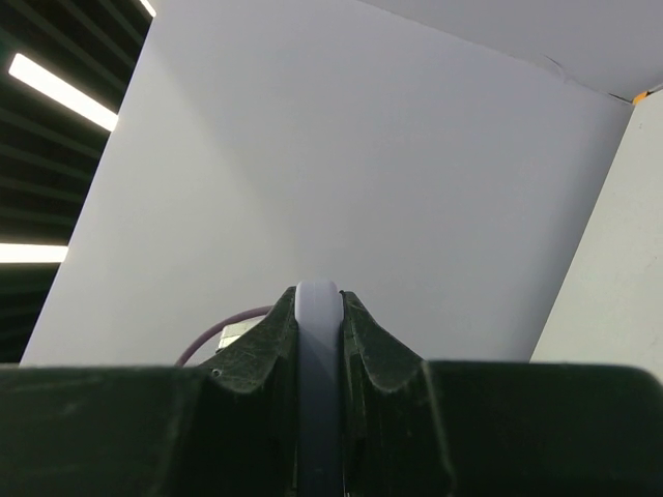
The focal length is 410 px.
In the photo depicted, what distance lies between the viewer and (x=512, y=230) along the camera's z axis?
0.795m

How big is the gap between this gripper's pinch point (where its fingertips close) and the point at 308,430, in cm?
5.6

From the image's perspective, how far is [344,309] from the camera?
119mm

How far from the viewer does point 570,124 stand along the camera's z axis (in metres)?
0.794

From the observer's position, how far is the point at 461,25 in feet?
2.511

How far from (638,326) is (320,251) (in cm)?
51.3

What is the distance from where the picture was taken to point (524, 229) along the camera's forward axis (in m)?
0.795

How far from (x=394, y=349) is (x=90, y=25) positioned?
2766 millimetres

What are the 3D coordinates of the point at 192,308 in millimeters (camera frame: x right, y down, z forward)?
(-272, 121, 806)

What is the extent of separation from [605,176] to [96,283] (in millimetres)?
1030

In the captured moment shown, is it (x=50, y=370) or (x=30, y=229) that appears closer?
(x=50, y=370)

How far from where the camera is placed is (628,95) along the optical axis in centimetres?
78.0

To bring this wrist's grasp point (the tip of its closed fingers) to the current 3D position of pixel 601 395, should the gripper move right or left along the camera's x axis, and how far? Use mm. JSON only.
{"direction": "right", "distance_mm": 25}

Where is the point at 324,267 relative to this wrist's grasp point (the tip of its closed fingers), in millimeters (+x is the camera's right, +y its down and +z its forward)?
(-6, 21, 652)

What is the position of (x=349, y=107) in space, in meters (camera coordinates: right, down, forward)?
(0.040, -0.276, 0.802)

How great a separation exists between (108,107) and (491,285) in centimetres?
257.6

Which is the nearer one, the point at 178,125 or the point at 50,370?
the point at 50,370

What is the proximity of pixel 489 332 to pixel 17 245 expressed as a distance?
2.590m

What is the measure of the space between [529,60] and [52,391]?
0.944m

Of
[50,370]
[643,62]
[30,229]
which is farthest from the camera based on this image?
[30,229]

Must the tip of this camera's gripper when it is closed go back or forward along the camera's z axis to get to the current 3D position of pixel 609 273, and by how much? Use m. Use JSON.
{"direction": "forward", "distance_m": 0.475}

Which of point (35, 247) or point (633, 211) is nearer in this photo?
point (633, 211)

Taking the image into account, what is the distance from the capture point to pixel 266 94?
0.805 m

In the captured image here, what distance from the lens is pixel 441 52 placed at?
2.623 feet

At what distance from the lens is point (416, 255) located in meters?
0.799

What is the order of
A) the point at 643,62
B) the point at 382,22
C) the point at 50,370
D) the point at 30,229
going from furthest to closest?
1. the point at 30,229
2. the point at 382,22
3. the point at 643,62
4. the point at 50,370

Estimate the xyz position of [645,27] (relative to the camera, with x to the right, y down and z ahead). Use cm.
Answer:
(47.5, -33.0, 60.7)
